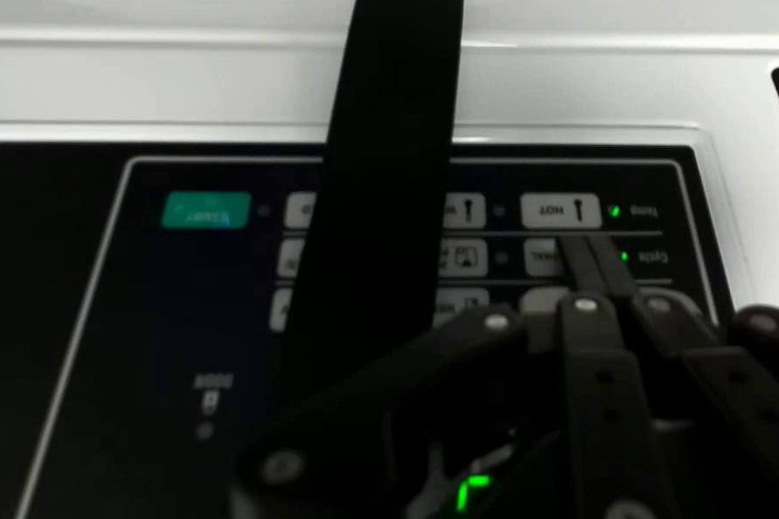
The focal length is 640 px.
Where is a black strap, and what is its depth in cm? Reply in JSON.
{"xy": [362, 300], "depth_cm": 16.5}
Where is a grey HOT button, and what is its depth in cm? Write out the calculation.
Location: (549, 209)
Edge pixels: (521, 210), (600, 210)
Span in the image = 600 - 521 = 79 px
Real span ≈ 2.3 cm
Depth = focal length * real span / span in the image = 640 * 2.3 / 79 = 18.6 cm
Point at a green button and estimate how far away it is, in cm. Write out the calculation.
Location: (196, 209)
Edge pixels: (164, 209), (249, 209)
Span in the image = 249 - 164 = 85 px
Real span ≈ 2.4 cm
Depth = focal length * real span / span in the image = 640 * 2.4 / 85 = 18.1 cm
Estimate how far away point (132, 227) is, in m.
0.18
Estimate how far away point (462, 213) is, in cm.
18.4
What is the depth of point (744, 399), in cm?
9.2
